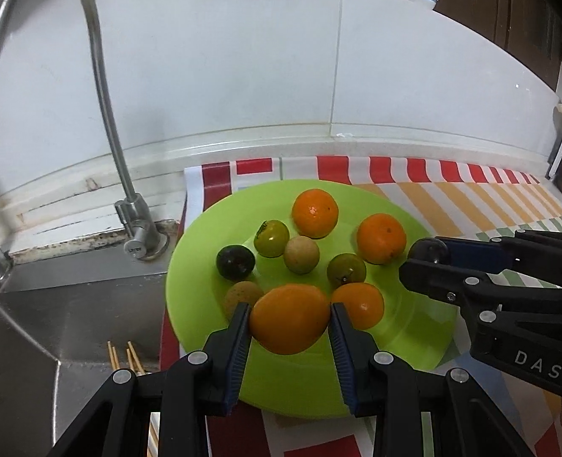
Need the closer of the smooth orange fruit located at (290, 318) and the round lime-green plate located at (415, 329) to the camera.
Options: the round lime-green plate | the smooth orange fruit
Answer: the smooth orange fruit
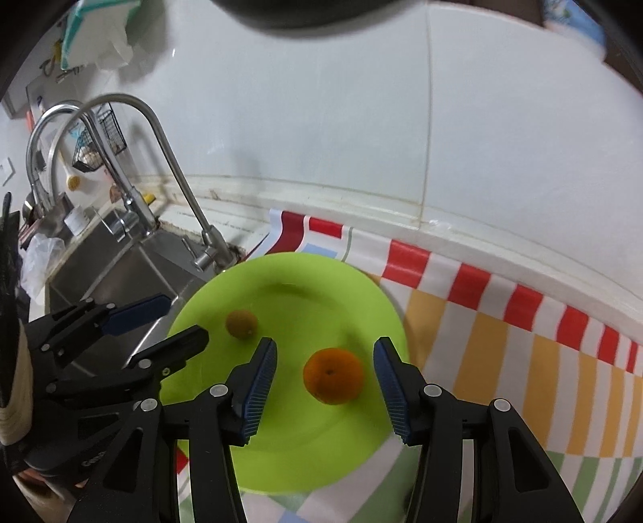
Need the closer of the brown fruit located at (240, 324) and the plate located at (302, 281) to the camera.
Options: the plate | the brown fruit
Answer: the brown fruit
